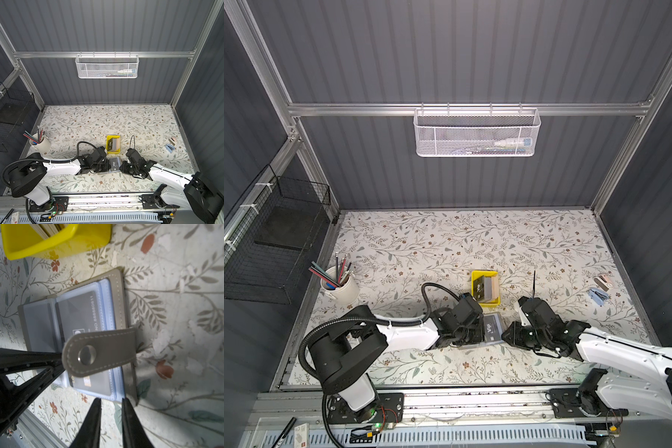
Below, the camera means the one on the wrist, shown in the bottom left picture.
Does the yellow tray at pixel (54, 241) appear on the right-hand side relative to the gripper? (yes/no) no
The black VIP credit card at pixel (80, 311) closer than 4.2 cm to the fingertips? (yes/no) no
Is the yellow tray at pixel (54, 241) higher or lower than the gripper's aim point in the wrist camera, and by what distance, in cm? 9.9 up
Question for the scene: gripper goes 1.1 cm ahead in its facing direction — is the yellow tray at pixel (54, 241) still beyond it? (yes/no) yes
